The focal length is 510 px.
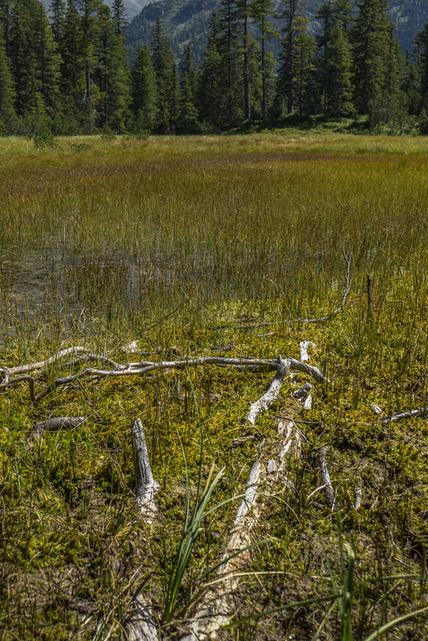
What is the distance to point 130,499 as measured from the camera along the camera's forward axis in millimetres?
2363

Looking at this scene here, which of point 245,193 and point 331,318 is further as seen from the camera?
point 245,193

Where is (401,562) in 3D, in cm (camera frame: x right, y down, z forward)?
(69, 89, 195)

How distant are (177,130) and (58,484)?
197ft

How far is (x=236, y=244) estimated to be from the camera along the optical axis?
6543 millimetres

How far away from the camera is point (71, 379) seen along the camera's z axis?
3347mm

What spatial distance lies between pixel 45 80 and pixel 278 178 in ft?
163

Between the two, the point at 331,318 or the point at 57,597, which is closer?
the point at 57,597

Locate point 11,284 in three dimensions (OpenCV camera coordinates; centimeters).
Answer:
(-219, -40, 557)

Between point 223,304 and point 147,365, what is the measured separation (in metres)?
1.64

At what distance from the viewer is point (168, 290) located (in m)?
5.11

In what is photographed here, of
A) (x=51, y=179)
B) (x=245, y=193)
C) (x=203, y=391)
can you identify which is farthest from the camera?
(x=51, y=179)

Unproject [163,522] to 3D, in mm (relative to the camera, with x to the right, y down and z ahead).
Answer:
(-215, 847, 2226)

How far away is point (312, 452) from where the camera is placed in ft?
8.87

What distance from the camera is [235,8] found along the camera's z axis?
53.8m

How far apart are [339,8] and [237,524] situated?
61.9m

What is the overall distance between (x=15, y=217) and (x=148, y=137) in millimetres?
29983

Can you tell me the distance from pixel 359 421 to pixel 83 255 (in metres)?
4.73

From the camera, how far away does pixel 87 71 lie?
4492 centimetres

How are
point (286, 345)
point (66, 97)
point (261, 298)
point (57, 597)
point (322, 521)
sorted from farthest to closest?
point (66, 97), point (261, 298), point (286, 345), point (322, 521), point (57, 597)

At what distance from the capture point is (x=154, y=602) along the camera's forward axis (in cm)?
181

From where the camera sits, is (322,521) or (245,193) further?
(245,193)

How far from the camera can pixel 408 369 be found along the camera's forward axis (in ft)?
11.6
